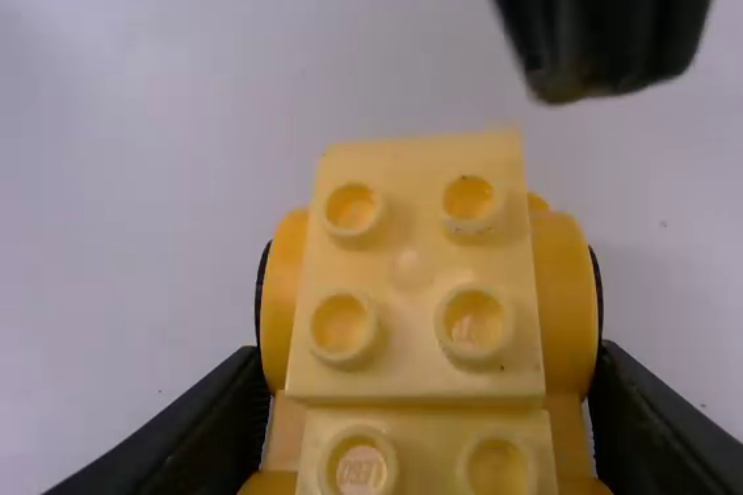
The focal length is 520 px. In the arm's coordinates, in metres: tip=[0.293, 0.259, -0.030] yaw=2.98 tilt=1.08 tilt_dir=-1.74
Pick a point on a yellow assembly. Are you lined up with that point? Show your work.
Yellow assembly: pixel (410, 272)
Spot straight below the gripper: (425, 374)
Gap right in the image ≈ -0.003 m
Gap up in the image ≈ 0.006 m
Image right, in the arm's axes = (cos(yaw), sin(yaw)) = (cos(2.98), sin(2.98)) = (-0.987, 0.161)
Image up, in the arm's axes = (-sin(yaw), cos(yaw)) = (-0.161, -0.987)
Move = gap right × image right + gap up × image up = -0.003 × (-0.987, 0.161) + 0.006 × (-0.161, -0.987) = (0.002, -0.006) m
Target = tip + move = (0.293, 0.259) + (0.002, -0.006) = (0.295, 0.253) m
Length of the move = √(0.002² + (-0.006)²) = 0.006 m
Lined up (within 0.02 m)? 0.006 < 0.02, so yes
